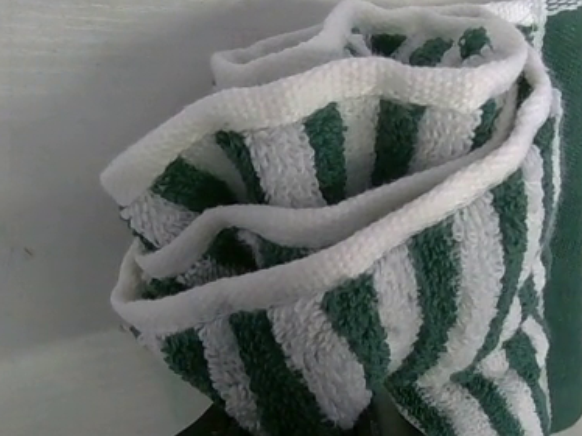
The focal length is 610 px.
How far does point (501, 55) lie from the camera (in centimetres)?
11.9

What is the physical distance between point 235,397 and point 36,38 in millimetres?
78

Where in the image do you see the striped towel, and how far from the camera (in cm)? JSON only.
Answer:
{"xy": [366, 256], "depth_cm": 10.0}

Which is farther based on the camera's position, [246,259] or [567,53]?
[567,53]

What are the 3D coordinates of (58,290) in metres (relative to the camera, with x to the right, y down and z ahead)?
(-0.055, 0.017, 0.147)

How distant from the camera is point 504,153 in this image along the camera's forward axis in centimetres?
10.8

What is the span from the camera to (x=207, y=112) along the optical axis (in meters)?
0.104

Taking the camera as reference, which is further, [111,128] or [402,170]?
[111,128]

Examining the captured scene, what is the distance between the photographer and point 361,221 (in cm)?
10.4

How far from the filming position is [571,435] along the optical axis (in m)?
0.341

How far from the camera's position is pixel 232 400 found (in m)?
0.108

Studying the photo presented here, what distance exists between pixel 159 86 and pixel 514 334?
0.337 feet

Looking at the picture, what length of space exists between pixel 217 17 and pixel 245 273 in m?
0.060

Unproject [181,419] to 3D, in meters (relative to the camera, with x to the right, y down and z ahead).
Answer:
(-0.034, 0.062, 0.184)

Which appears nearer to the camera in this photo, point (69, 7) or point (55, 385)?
point (69, 7)

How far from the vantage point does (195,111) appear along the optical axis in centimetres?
10.5

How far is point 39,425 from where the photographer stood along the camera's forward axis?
0.162 m

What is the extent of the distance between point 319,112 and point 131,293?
4.7 cm
